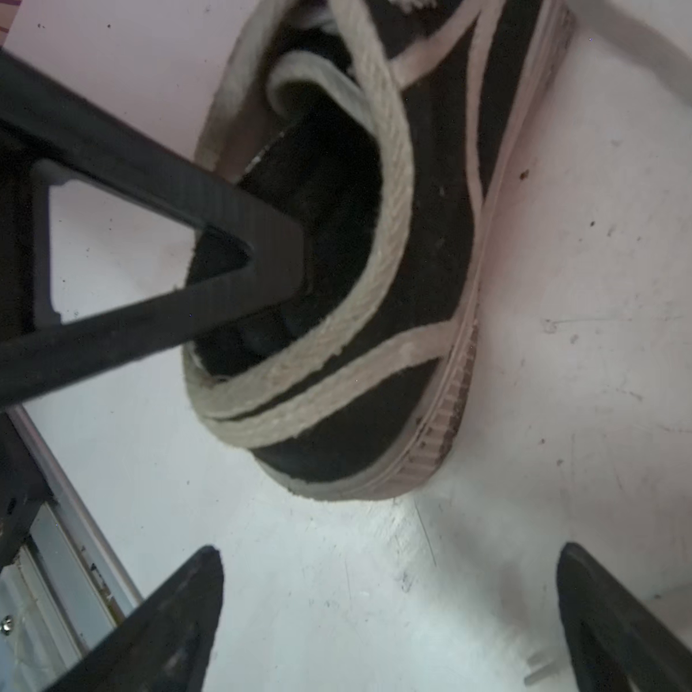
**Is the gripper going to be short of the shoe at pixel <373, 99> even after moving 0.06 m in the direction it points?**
nope

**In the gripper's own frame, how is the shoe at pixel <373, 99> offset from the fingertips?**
left 0.006 m; up 0.095 m; forward 0.037 m

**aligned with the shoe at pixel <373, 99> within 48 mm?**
nope

